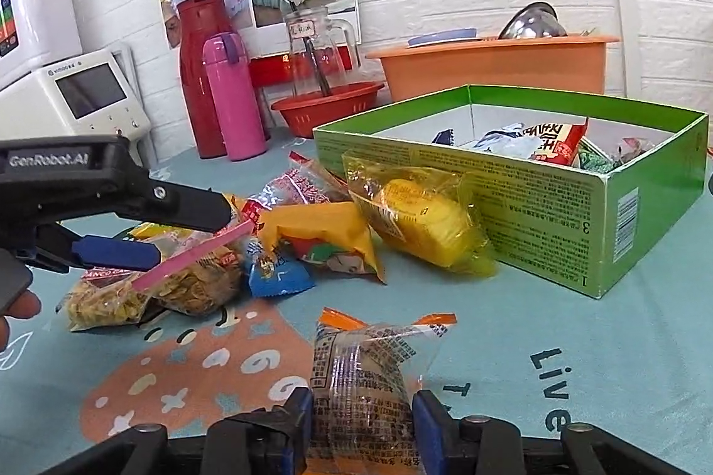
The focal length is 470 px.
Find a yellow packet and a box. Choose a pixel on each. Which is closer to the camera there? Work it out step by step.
Yellow packet: at (332, 236), depth ≈ 27.7 cm
Box: at (573, 227), depth ≈ 22.1 cm
Compare the depths: 22.1 < 27.7
Closer to the camera: box
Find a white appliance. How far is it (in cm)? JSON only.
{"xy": [17, 17], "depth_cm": 60.5}
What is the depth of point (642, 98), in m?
0.665
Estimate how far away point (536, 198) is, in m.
0.232
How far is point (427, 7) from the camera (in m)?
0.684
